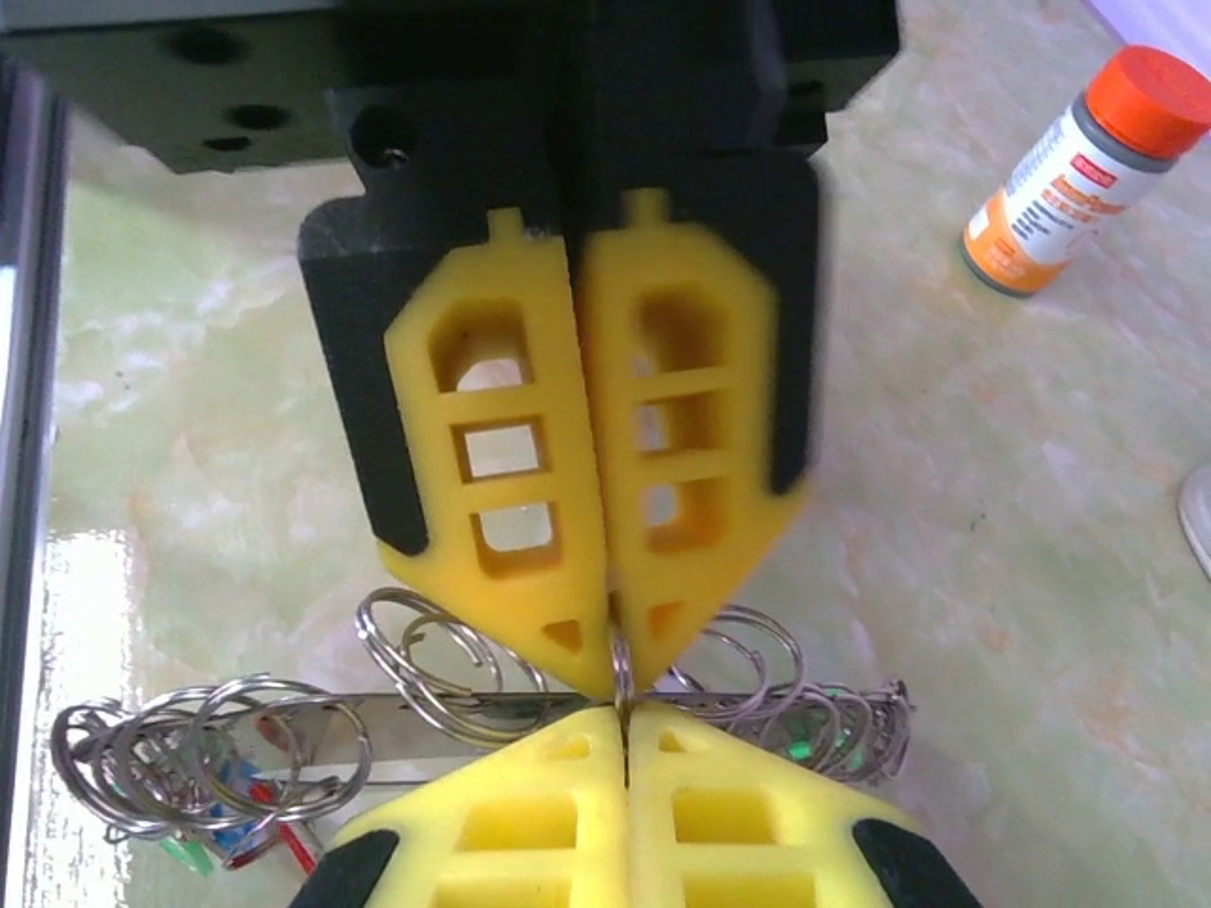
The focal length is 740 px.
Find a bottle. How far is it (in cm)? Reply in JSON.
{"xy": [1141, 114], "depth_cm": 30.2}
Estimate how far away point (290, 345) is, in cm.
27.2
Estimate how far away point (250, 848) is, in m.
0.19
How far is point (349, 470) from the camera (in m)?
0.25
